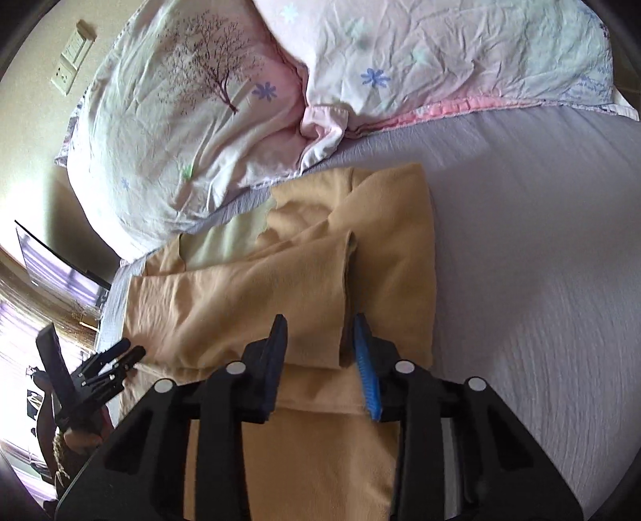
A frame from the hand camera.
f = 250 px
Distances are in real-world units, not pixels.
- distance the point at column 245, row 282 to the point at column 347, row 130: 19.7 cm
- point-to-point distance the point at column 470, row 355–the point at column 267, row 314: 12.1 cm
- Distance (the point at column 271, row 91, the point at column 353, row 293): 22.8 cm
- camera-to-point at column 353, row 293 distance: 13.7 cm
- the point at column 245, row 282 distance from lens: 15.3 cm
- proximity winner the point at column 271, row 91 vs the point at column 267, row 314: the point at column 267, row 314
- the point at column 470, row 355 camera range: 10.7 cm
- nearer the camera, the point at column 307, row 232 or the point at column 347, row 130: the point at column 307, row 232
